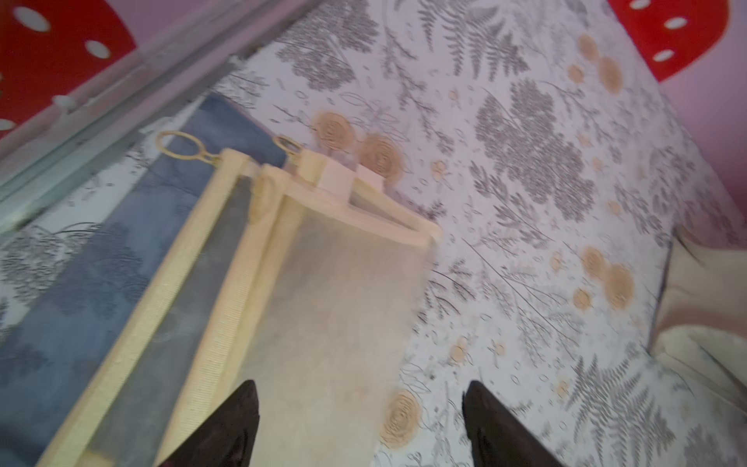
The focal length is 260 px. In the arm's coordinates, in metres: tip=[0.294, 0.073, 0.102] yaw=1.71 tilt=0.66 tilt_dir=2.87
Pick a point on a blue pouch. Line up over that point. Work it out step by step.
Blue pouch: at (101, 263)
Spot straight below the gripper: (326, 337)
Offset right in the image ≈ -0.130 m
Offset up in the image ≈ 0.046 m
Image right, in the arm's axes = (cos(yaw), sin(yaw)) = (cos(1.71), sin(1.71)) = (-0.139, 0.990)
Image up, in the arm's axes = (-sin(yaw), cos(yaw)) = (-0.990, -0.139)
Move = offset right * image right + offset up * image up = -0.130 * (-0.139, 0.990) + 0.046 * (-0.990, -0.139) = (-0.027, -0.135) m
Target = tip + move = (0.294, 0.073) + (-0.027, -0.135) = (0.267, -0.062) m
Length of the move = sqrt((-0.027)^2 + (-0.135)^2) = 0.138 m
Lined up to begin with (within 0.02 m)? 0.138 >= 0.02, so no
